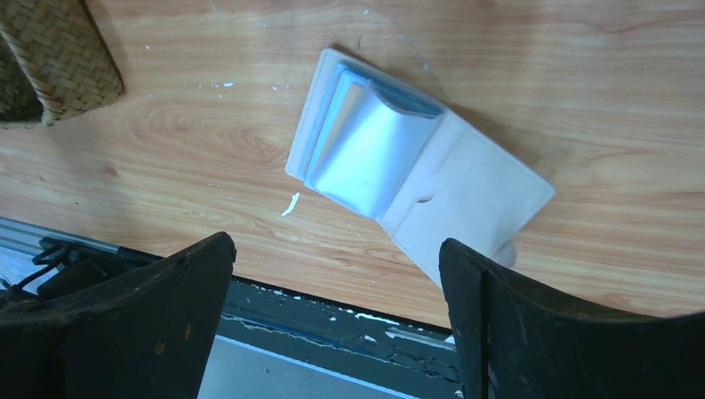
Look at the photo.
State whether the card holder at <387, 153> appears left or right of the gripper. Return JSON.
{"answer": "right"}
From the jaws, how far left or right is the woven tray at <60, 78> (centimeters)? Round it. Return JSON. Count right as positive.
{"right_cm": -19}
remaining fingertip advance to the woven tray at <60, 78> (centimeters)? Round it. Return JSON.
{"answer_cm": 14}
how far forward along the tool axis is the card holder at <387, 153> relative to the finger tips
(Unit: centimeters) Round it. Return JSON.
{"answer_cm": 8}
